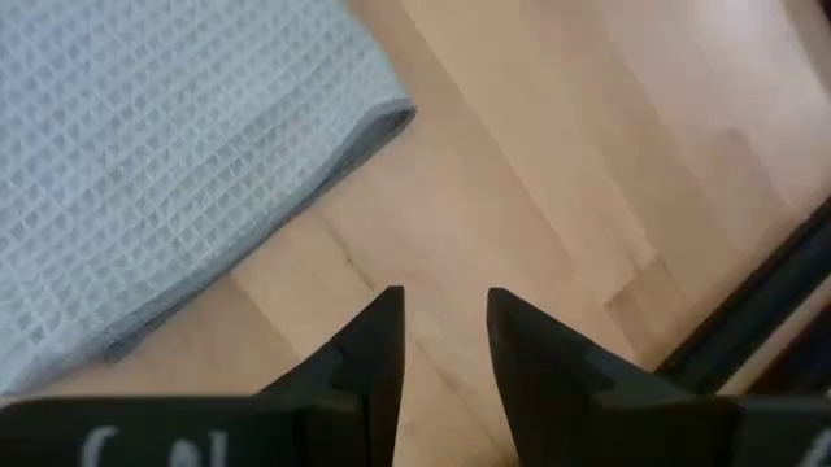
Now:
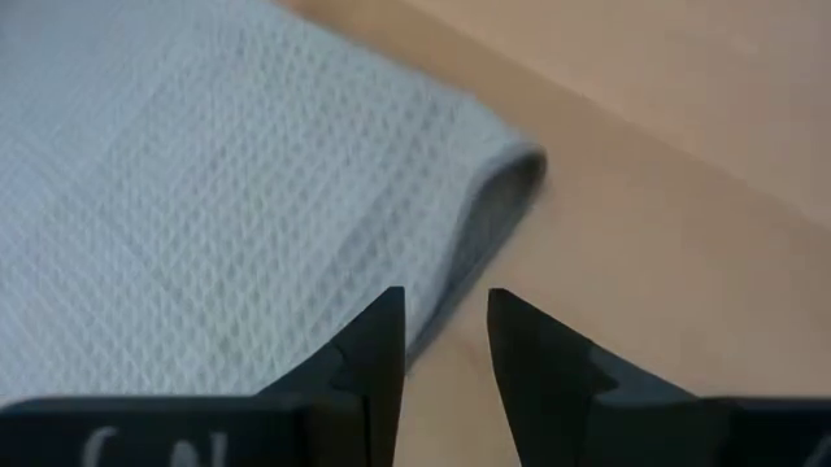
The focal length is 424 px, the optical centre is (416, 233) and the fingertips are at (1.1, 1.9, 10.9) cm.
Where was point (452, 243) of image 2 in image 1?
[340, 150]
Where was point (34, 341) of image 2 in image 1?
out of view
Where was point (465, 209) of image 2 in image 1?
[356, 131]
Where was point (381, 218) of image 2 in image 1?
[285, 112]
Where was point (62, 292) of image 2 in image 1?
out of view
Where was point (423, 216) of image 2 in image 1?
[318, 122]
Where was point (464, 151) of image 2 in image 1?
[364, 86]
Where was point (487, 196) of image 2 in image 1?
[372, 125]
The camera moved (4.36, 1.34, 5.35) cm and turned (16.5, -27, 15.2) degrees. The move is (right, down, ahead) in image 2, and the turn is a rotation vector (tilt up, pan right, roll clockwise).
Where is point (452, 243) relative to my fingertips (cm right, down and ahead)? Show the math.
In image 1: (340, 150)
Lens distortion: small
With the camera's turn undone = (340, 150) rotated by (-16.5, 27, -15.2) degrees = (540, 269)
Parallax in x = 540 - 452 = 88 px
Pixels from centre = 540 - 416 = 124 px
Depth = (focal length × move right - pixels from centre × move ahead) / parallax = (424 × 4.36 - 124 × 5.35) / 88 = (1848.64 - 663.4) / 88 = 1185.24 / 88 = 13.5 cm
Right of the camera = (x - centre x) × depth / focal length = (452 - 416) × 13.5 / 424 = 1.1 cm
Down from the camera = (y - centre y) × depth / focal length = (243 - 233) × 13.5 / 424 = 0.3 cm
Offset = (right, down, depth) - fingertips = (1.1, 0.3, 13.5) - (1.1, 1.9, 10.9) = (0.0, -1.6, 2.6) cm
Between the fingers? no
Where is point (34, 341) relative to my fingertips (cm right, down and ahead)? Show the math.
In image 1: out of view, so can't triangulate
Depth by eye ≈ 18.3 cm
Right of the camera ≈ -16.7 cm
Down from the camera ≈ 4.8 cm
Offset = (right, down, depth) - fingertips = (-16.7, 4.8, 18.3) - (1.1, 1.9, 10.9) = (-17.8, 2.9, 7.4) cm
Between the fingers? no
